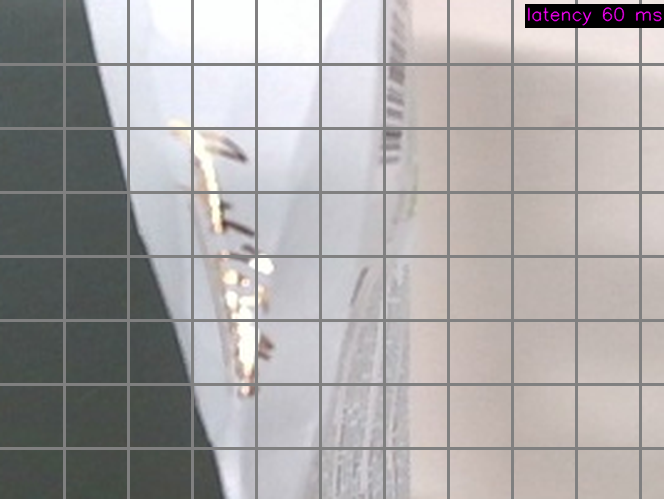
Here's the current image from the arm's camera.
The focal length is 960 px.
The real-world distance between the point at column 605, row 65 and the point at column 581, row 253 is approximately 0.057 metres.
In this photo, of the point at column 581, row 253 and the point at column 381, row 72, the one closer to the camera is the point at column 381, row 72.
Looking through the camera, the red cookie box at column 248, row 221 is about 0.116 metres away.
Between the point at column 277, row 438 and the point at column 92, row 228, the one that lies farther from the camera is the point at column 92, row 228.
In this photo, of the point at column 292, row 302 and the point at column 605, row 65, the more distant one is the point at column 605, row 65.
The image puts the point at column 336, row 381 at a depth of 0.126 metres.
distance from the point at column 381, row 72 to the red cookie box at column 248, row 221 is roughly 0.024 metres
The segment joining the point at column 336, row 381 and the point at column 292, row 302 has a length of 0.014 metres.
